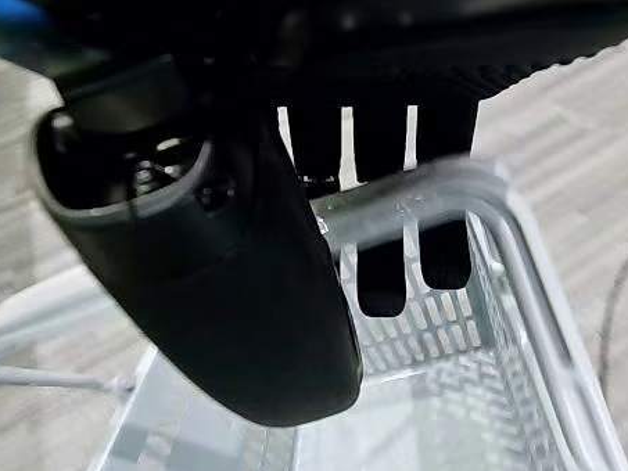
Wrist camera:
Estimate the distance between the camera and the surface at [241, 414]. approximately 3.4 inches
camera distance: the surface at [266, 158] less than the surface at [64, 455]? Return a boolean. true
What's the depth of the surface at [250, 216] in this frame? approximately 2.3 inches
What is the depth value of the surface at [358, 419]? approximately 15.1 inches
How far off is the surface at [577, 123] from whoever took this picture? approximately 43.4 inches
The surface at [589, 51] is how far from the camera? approximately 2.2 inches
